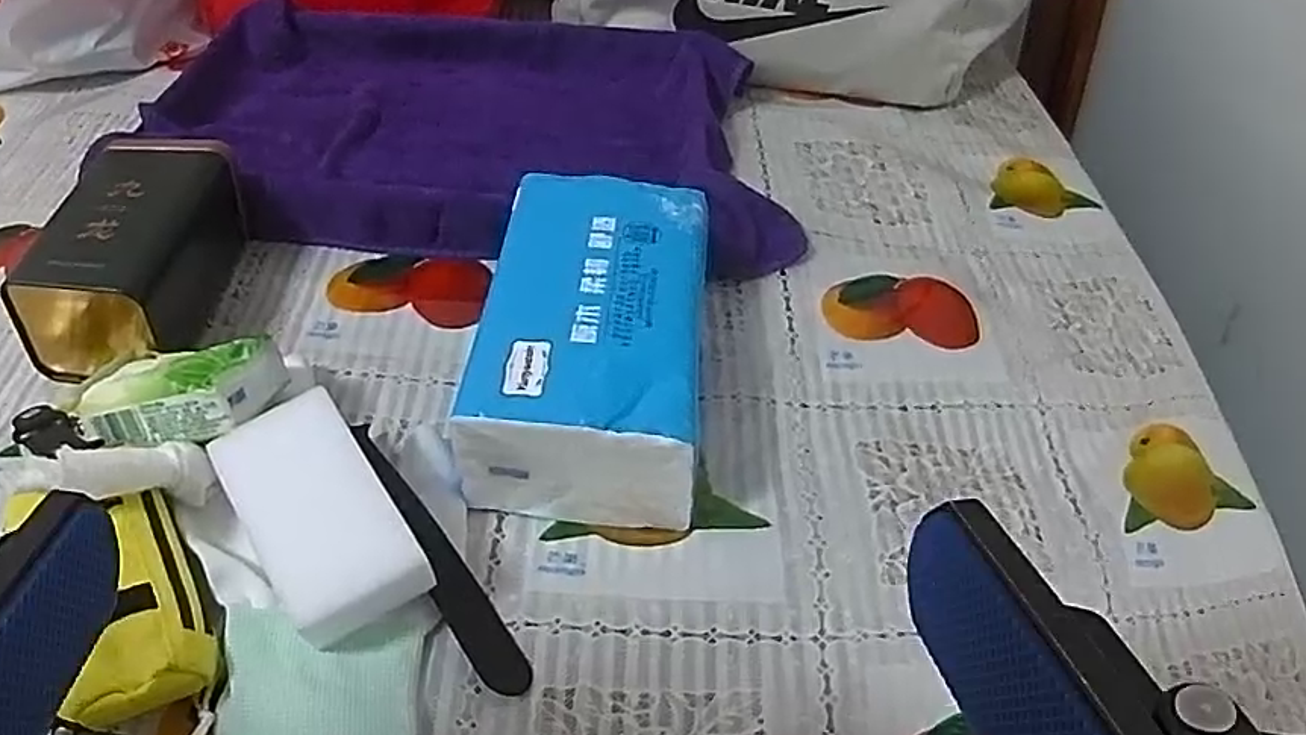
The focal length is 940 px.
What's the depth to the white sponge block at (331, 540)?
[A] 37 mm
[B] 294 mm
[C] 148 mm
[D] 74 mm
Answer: B
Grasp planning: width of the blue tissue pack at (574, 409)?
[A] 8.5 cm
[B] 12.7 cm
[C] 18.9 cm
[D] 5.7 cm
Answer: A
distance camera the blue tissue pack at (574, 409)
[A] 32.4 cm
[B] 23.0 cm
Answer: A
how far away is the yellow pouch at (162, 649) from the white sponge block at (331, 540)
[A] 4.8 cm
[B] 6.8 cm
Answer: B
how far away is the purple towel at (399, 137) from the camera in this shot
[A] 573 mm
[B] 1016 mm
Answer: A
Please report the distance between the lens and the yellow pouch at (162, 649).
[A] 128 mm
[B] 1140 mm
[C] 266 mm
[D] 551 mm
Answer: C
